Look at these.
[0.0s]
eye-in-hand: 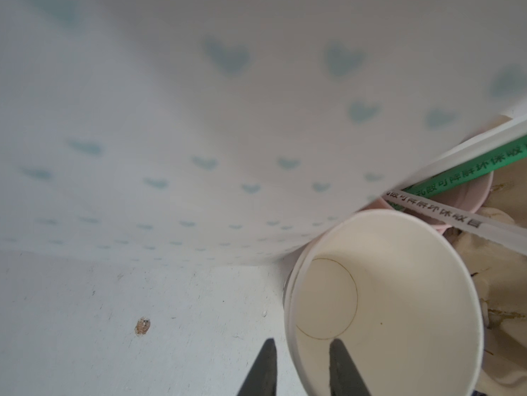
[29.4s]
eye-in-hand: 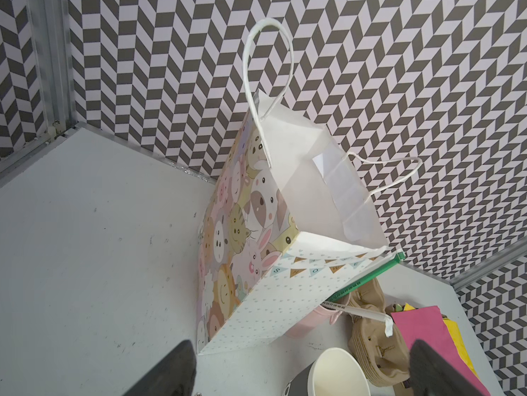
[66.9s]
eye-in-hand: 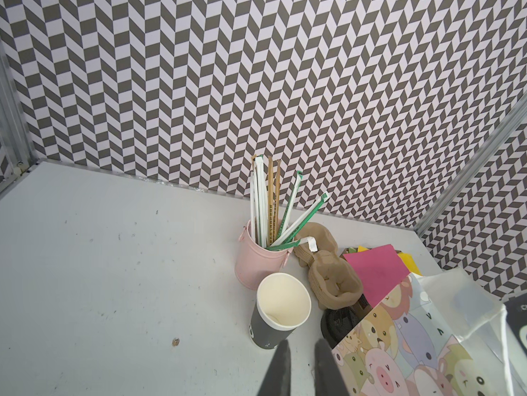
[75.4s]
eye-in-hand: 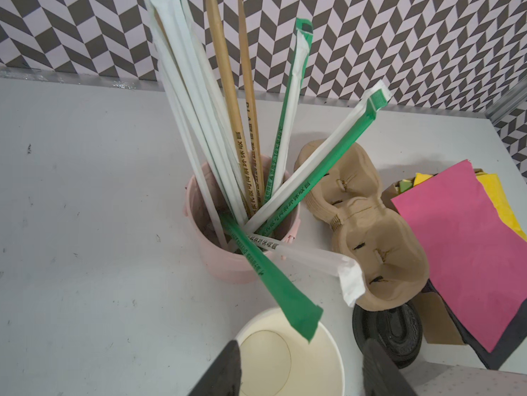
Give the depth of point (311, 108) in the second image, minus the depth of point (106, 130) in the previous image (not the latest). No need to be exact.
-0.13 meters
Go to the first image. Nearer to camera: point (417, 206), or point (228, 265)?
Point (417, 206)
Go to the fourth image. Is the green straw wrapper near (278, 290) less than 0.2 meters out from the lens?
Yep
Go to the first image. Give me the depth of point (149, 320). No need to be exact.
0.20 meters
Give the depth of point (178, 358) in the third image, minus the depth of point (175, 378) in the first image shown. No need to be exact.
0.18 meters
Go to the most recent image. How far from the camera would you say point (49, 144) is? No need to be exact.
0.33 meters
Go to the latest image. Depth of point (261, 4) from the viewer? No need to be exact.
0.33 meters
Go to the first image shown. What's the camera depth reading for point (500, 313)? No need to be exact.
0.18 meters
